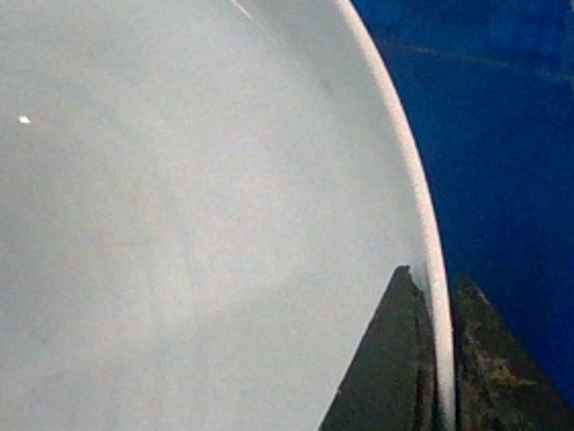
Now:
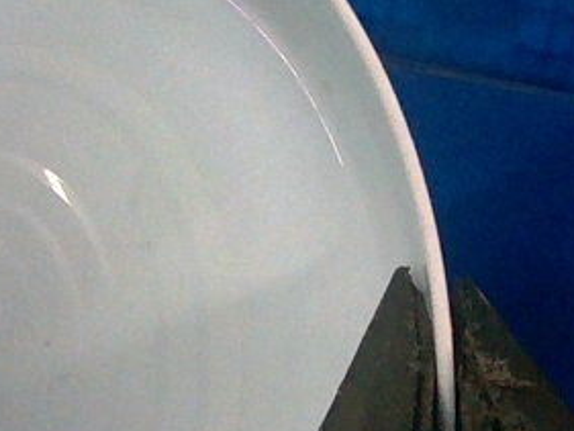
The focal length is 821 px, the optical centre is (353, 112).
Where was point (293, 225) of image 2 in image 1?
moved
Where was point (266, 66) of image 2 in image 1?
moved
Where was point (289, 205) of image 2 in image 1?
moved
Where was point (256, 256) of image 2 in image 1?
moved
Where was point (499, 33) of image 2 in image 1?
[471, 33]
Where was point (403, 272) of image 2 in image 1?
on the gripper
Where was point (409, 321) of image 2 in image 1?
on the gripper
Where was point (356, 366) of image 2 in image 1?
on the gripper
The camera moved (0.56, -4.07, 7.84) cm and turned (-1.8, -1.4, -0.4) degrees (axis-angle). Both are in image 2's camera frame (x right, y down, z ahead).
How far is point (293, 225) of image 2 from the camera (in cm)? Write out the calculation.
Match in image 1: it moved, so can't triangulate
Estimated depth ≈ 11.6 cm
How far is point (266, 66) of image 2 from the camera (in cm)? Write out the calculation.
Match in image 1: it moved, so can't triangulate
Estimated depth ≈ 12.2 cm
